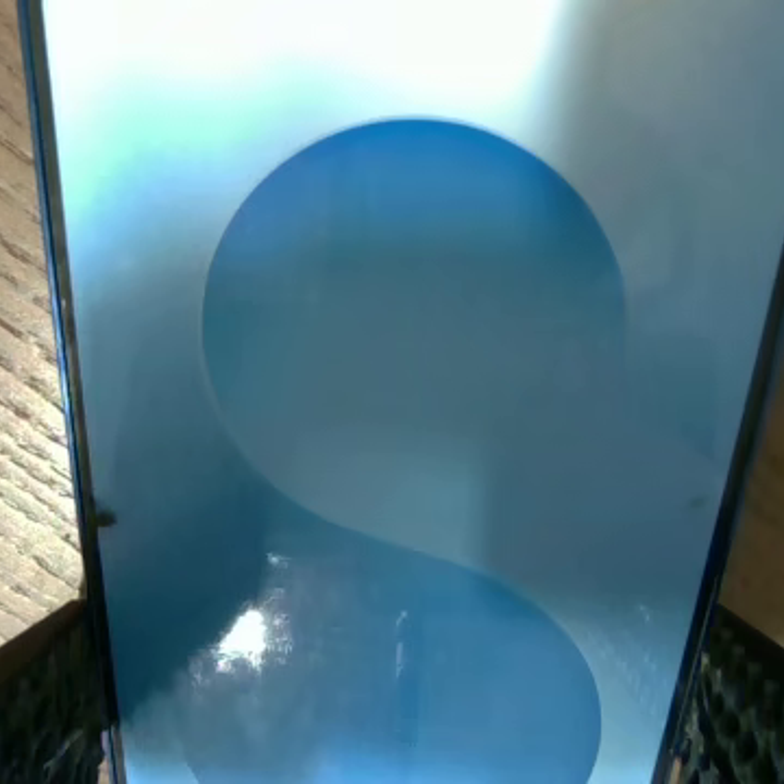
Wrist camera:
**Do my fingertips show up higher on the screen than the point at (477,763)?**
yes

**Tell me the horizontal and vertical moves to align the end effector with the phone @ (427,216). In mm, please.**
right 4mm; up 56mm

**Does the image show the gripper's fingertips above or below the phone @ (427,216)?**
below

